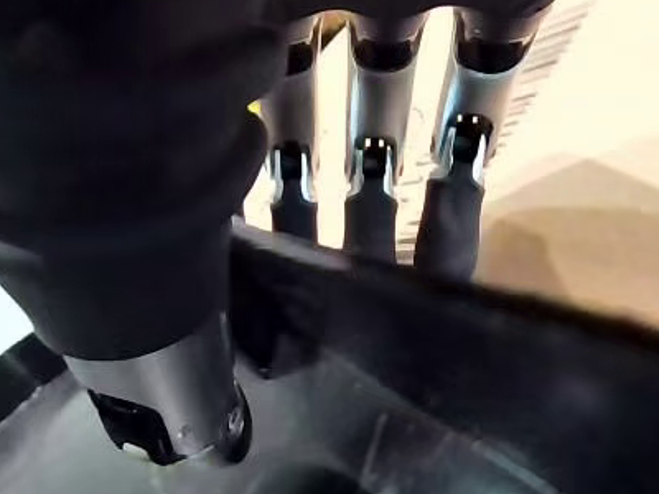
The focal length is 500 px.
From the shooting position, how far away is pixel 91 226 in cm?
5.2

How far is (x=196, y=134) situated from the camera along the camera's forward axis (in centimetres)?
6.0

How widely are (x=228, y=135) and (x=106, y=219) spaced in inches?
0.85

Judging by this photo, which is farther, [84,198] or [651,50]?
[651,50]

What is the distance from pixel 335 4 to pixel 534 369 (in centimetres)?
6.8

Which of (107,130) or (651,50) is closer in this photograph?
(107,130)

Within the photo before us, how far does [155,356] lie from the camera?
78mm

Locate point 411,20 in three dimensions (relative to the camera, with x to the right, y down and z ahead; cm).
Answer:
(1.6, -4.4, 10.1)

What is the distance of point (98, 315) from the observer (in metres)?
0.066

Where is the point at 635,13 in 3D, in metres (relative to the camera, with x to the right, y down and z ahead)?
(0.060, -0.045, 0.103)

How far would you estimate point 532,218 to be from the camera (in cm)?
8.9

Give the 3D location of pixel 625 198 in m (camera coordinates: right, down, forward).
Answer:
(0.048, -0.008, 0.084)

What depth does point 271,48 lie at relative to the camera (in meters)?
0.066

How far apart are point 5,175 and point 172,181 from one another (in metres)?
0.016

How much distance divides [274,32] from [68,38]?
32 millimetres

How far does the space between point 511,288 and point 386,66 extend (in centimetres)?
6.7

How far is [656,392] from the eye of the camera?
2.45 inches

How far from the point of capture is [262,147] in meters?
0.078

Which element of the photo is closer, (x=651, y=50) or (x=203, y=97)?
(x=203, y=97)

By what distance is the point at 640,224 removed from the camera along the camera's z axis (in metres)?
0.080
